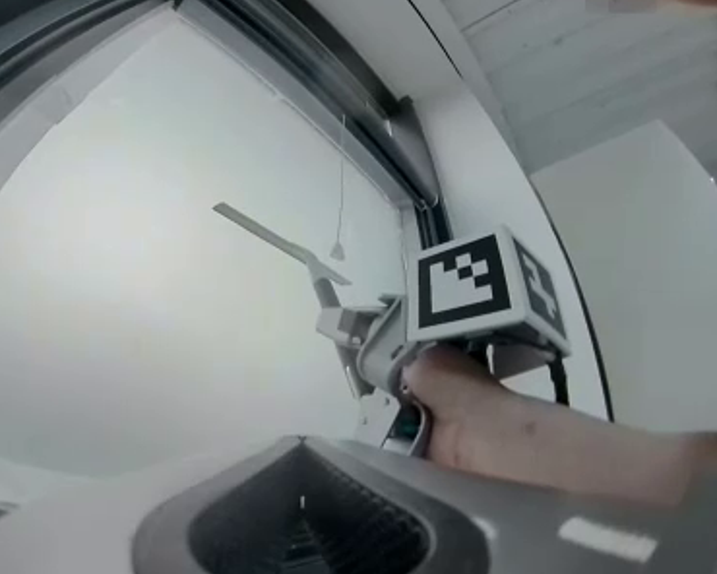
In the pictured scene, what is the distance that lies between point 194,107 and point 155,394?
1.292 feet

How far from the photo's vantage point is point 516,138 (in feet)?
5.527

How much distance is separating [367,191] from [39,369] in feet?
2.348

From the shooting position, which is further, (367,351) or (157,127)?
(157,127)

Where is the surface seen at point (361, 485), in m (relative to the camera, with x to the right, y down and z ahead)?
(0.002, 0.055, 0.071)

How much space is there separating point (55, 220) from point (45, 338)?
4.23 inches

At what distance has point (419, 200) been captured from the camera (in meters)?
0.810

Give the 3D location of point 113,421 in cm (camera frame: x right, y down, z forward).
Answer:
(-19.3, 10.9, 17.0)

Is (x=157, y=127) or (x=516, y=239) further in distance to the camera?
(x=157, y=127)

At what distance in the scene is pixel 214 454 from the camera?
0.757 feet

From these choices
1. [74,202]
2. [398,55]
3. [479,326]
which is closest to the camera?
[479,326]

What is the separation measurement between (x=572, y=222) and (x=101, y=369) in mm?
880

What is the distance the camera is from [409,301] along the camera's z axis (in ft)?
0.578

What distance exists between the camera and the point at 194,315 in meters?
0.265

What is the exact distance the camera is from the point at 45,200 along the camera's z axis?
166mm

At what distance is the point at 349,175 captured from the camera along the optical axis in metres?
0.681

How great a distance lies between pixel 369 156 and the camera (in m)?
0.686

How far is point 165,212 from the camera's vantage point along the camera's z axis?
271 millimetres

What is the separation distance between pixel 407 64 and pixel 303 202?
1.064 meters

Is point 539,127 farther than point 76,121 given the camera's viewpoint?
Yes

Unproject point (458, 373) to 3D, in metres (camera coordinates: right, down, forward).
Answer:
(0.060, 0.050, 0.169)

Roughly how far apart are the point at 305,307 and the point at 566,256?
598 millimetres

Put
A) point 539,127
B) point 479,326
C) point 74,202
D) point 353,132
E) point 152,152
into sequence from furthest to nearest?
1. point 539,127
2. point 353,132
3. point 152,152
4. point 74,202
5. point 479,326
